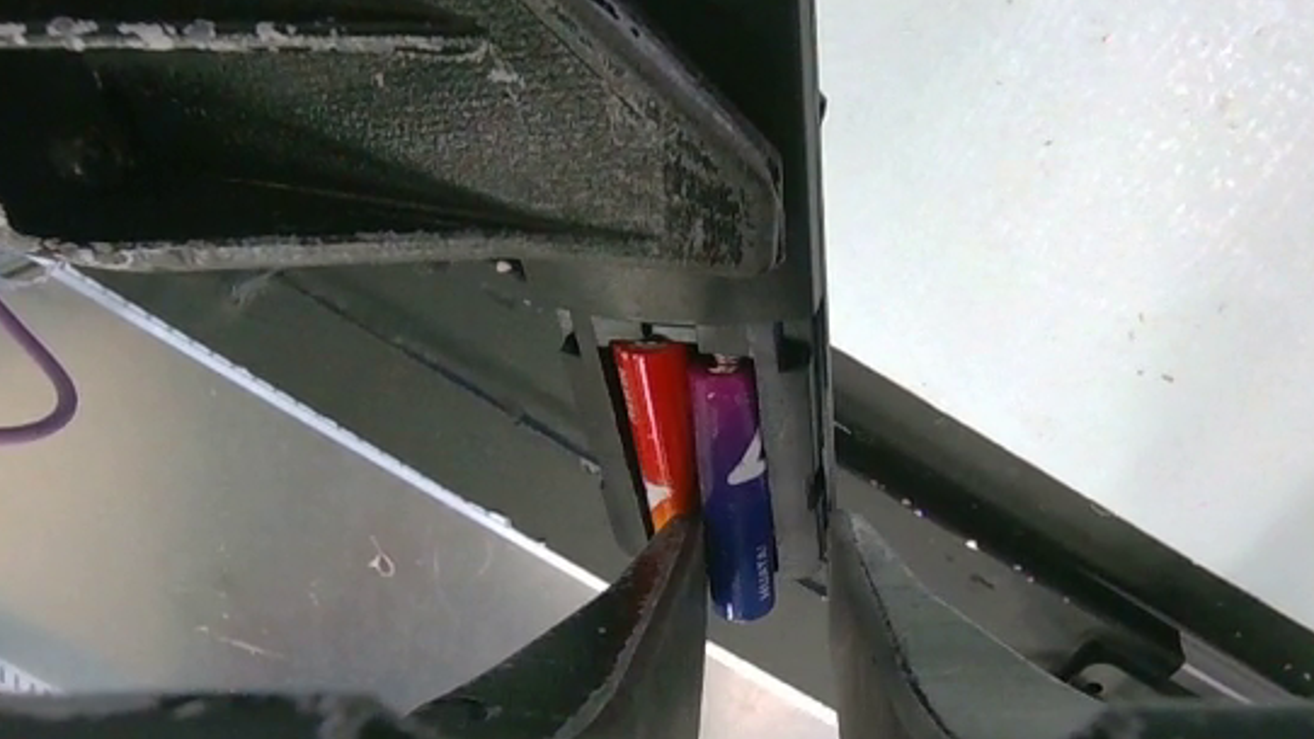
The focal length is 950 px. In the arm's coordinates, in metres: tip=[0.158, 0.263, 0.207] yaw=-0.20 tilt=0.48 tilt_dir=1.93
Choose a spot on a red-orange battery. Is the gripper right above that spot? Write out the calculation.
Red-orange battery: pixel (648, 432)
Where the gripper would land: (766, 525)
Error right in the image ≈ -0.014 m
Error up in the image ≈ 0.022 m
Image right, in the arm's axes = (cos(yaw), sin(yaw)) = (cos(-0.20), sin(-0.20)) = (0.980, -0.199)
Image up, in the arm's axes = (-sin(yaw), cos(yaw)) = (0.199, 0.980)
Move = error right · image right + error up · image up = -0.014 · (0.980, -0.199) + 0.022 · (0.199, 0.980) = (-0.009, 0.024) m
Target = tip + move = (0.158, 0.263) + (-0.009, 0.024) = (0.149, 0.287) m
Distance to move = √((-0.009)² + 0.024²) = 0.026 m
Lined up (within 0.02 m)? 0.026 ≥ 0.02, so no
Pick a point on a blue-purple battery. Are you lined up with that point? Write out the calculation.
Blue-purple battery: pixel (733, 473)
Where the gripper would land: (766, 525)
Error right in the image ≈ -0.001 m
Error up in the image ≈ 0.016 m
Image right, in the arm's axes = (cos(yaw), sin(yaw)) = (cos(-0.20), sin(-0.20)) = (0.980, -0.199)
Image up, in the arm's axes = (-sin(yaw), cos(yaw)) = (0.199, 0.980)
Move = error right · image right + error up · image up = -0.001 · (0.980, -0.199) + 0.016 · (0.199, 0.980) = (0.002, 0.016) m
Target = tip + move = (0.158, 0.263) + (0.002, 0.016) = (0.160, 0.279) m
Distance to move = √(0.002² + 0.016²) = 0.016 m
Lined up (within 0.02 m)? 0.016 < 0.02, so yes
